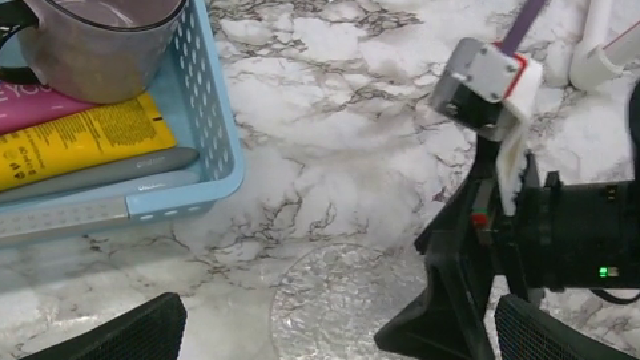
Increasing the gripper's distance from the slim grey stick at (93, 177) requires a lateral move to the right.
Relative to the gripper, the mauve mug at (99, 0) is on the left.
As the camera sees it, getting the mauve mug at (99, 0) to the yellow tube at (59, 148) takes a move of 7 mm left, 106 mm down and 34 mm back.
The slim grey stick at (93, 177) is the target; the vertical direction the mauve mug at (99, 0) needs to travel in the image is down.
